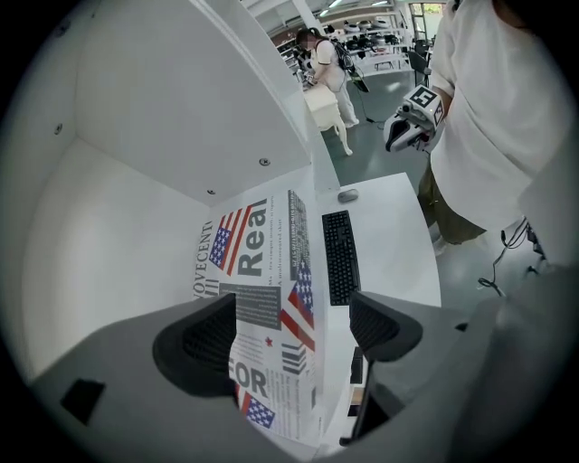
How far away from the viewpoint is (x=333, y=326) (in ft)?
1.637

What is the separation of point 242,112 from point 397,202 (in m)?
0.706

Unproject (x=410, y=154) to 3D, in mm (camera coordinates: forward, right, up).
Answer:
(1205, 1424, 910)

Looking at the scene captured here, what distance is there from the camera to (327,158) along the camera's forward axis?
0.511 m

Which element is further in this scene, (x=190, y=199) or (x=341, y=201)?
(x=341, y=201)

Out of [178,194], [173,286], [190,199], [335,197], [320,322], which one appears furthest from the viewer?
[335,197]

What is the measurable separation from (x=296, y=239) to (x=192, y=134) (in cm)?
16.9

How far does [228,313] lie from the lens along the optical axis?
0.225 ft

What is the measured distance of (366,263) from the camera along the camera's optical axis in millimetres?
537

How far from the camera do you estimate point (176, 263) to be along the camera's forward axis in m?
0.193

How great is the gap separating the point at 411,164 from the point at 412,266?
1462mm

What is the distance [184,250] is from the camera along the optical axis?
0.689 ft

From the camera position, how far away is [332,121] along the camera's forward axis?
1.213m

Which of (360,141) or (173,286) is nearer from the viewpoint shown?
(173,286)

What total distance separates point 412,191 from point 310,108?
126.3cm

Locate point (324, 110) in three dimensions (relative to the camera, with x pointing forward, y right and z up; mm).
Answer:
(1095, 327, 1198)

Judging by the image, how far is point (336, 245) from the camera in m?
0.609
